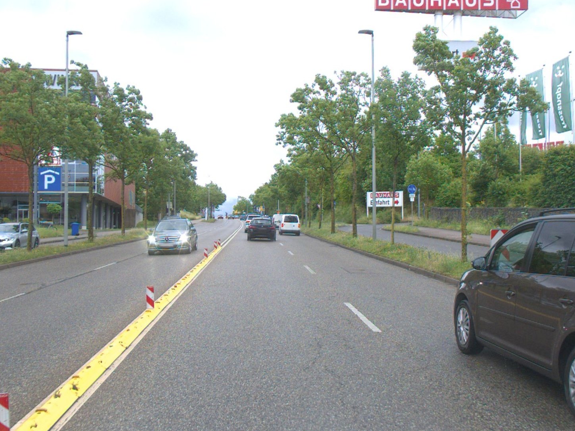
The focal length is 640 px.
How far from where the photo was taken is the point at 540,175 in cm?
3467

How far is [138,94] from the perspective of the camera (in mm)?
35942

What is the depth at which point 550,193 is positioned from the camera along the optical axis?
3356 cm

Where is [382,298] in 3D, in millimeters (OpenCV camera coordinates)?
(1898, 1576, 12869)

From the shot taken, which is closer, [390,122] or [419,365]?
[419,365]

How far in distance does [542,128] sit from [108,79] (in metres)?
26.2

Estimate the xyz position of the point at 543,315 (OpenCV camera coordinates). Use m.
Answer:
(2.28, 0.84, 5.76)

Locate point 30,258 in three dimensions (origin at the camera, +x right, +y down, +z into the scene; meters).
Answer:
(-9.48, 1.50, 23.29)

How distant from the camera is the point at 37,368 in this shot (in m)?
6.47

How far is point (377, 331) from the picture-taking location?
879cm

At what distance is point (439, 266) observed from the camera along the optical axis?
18.6m

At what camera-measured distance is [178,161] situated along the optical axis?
56.2 meters

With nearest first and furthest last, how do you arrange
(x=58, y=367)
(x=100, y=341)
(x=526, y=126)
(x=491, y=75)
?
(x=58, y=367) → (x=100, y=341) → (x=491, y=75) → (x=526, y=126)

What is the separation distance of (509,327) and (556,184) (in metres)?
28.8

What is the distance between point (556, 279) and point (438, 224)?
45174mm

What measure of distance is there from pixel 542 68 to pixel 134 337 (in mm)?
37149

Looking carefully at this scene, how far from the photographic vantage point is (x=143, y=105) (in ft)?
116

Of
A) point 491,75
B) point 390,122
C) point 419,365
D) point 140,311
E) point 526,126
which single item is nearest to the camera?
point 419,365

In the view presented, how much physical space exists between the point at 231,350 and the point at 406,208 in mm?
70814

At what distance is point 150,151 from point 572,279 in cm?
4147

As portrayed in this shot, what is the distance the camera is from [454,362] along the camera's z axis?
697cm

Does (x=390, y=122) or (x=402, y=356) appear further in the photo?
(x=390, y=122)

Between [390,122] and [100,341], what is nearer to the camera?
[100,341]
